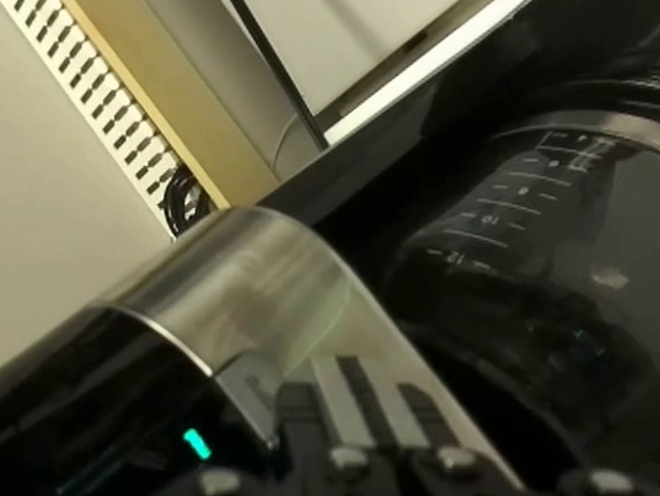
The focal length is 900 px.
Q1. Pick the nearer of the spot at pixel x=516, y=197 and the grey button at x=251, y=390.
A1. grey button at x=251, y=390

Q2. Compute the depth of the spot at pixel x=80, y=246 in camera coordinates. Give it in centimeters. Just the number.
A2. 60.4

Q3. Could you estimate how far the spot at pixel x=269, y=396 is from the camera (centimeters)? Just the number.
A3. 17.3

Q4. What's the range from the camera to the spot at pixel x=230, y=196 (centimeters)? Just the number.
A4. 62.3

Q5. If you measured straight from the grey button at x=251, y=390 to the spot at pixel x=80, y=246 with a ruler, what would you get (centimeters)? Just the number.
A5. 46.0

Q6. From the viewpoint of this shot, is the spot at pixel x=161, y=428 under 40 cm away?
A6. Yep.

